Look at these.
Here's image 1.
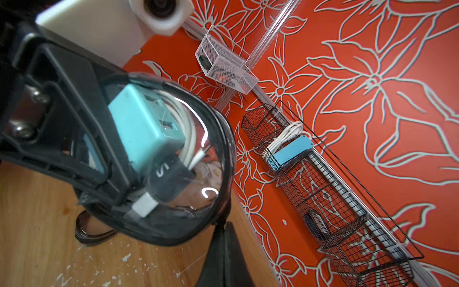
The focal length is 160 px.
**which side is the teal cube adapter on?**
left

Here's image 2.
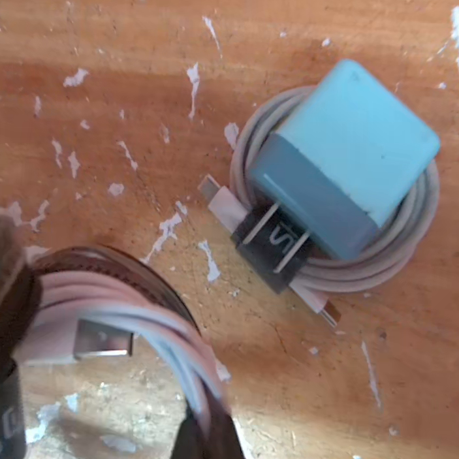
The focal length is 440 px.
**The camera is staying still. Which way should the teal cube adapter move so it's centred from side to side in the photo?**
left

